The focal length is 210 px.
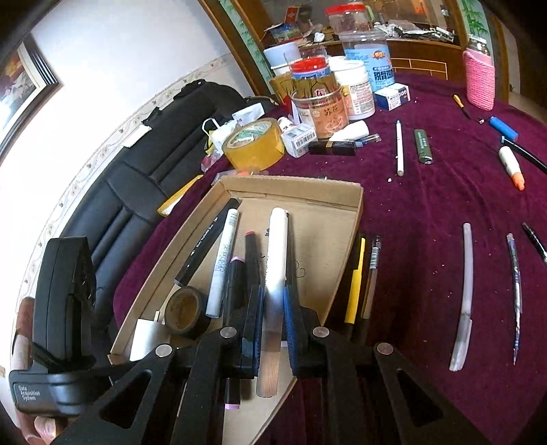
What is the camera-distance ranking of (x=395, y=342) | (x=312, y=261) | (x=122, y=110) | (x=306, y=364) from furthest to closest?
(x=122, y=110) → (x=312, y=261) → (x=395, y=342) → (x=306, y=364)

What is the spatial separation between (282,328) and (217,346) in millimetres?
57

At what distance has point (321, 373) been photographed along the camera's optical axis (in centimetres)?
6.4

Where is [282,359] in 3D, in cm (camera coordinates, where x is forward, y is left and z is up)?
(15.5, -1.0, -10.4)

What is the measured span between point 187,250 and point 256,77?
1.636 meters

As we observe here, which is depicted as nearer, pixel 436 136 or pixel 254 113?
pixel 436 136

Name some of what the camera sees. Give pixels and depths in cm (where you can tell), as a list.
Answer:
- clear pen (465, 291)
- yellow tape roll (254, 143): 30.6 cm
- black couch (137, 192): 93.2 cm
- shallow cardboard tray (328, 195): 22.0 cm
- green tube (423, 145): 21.5 cm
- yellow pen (355, 280): 17.2 cm

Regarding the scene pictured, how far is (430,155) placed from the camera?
0.668 feet

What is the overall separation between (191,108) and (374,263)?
4.387ft

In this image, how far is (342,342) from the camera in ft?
0.233

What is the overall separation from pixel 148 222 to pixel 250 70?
1.321 m

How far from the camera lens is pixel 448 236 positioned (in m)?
0.155

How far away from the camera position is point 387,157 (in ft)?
0.801

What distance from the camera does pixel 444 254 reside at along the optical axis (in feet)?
0.490

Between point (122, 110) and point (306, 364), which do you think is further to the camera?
point (122, 110)

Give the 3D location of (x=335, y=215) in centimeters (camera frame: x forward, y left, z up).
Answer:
(22.4, -7.2, 2.2)

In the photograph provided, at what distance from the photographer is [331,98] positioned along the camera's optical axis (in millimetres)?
255

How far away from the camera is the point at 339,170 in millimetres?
267
